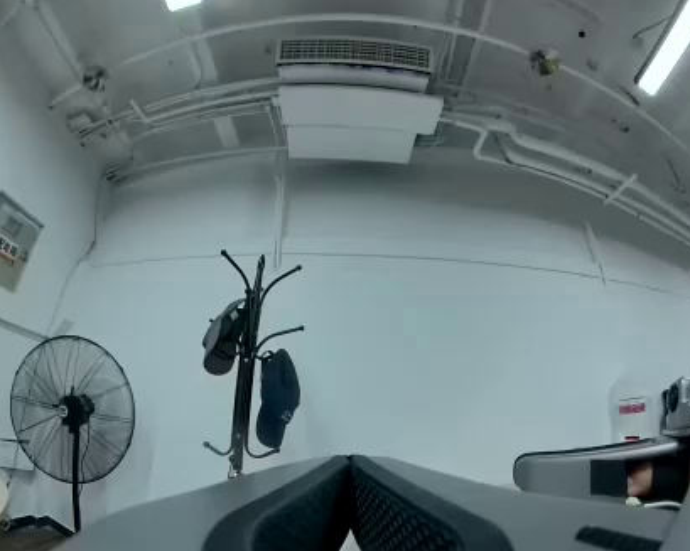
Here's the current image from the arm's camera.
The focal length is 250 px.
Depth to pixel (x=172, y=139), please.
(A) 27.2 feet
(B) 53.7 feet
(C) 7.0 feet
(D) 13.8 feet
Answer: C
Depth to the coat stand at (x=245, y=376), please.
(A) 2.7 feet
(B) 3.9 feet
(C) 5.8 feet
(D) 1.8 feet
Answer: A
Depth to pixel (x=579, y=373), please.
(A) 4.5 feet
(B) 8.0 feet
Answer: A
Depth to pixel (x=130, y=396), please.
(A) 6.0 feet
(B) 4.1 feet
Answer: B
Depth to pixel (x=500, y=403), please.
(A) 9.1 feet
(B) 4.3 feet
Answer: B
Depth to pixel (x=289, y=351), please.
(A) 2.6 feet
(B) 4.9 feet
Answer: B
